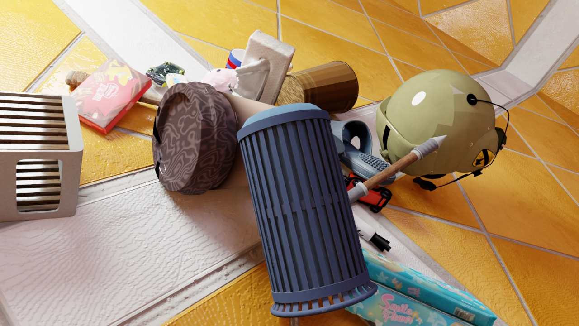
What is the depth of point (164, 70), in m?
0.86
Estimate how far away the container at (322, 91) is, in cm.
99.8
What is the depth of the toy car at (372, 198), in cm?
81.5
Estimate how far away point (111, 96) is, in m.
0.71
